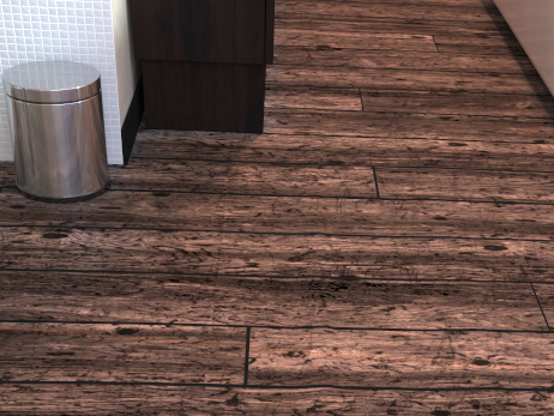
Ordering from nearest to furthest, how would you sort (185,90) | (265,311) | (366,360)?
(366,360) → (265,311) → (185,90)

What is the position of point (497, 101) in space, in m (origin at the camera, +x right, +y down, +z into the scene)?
(0.69, -0.33, 3.35)

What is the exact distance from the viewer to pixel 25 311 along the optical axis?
83.7 inches

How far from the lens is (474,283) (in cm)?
227

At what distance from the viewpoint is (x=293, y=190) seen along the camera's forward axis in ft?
8.82

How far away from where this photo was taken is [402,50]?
380 cm

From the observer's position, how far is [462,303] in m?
2.19

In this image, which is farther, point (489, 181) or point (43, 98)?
point (489, 181)

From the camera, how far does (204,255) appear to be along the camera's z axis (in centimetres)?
236

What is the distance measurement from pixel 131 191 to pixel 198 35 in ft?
1.63

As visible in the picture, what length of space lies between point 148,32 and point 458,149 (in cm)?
89

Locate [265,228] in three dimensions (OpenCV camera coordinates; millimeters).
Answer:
(-26, 48, 2487)

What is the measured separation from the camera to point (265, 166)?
282cm

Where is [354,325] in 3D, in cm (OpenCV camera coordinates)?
(15, 23, 210)

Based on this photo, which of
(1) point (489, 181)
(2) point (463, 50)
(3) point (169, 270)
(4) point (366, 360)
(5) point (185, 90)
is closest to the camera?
(4) point (366, 360)

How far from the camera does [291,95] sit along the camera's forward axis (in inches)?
131

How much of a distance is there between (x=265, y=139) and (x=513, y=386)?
128 cm

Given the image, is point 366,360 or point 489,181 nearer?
point 366,360

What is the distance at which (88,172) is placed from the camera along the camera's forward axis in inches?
101

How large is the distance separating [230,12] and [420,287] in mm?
999

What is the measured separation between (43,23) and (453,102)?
4.26 feet

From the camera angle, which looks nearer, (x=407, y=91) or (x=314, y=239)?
(x=314, y=239)

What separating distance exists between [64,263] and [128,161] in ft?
1.87
